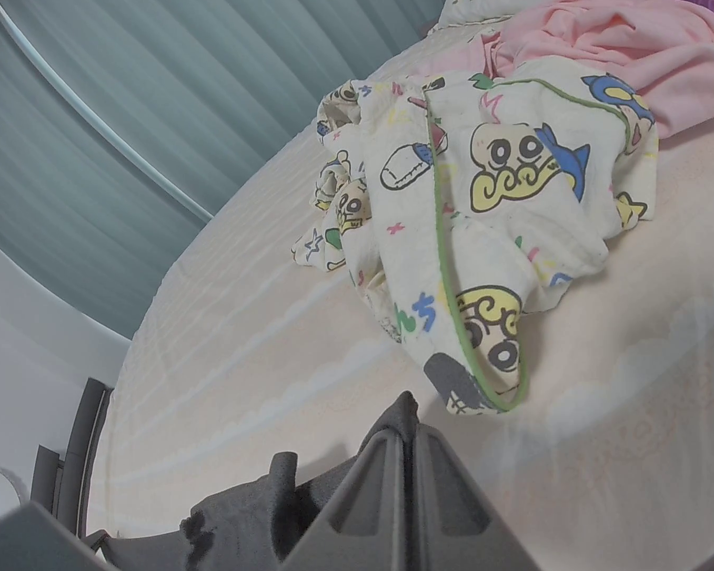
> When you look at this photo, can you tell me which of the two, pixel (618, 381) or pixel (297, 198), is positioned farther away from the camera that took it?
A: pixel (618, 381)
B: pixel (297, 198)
B: pixel (297, 198)
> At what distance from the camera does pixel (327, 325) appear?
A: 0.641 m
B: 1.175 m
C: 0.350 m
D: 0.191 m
D: 0.191 m
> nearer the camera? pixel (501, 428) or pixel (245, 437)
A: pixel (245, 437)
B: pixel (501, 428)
B: pixel (501, 428)
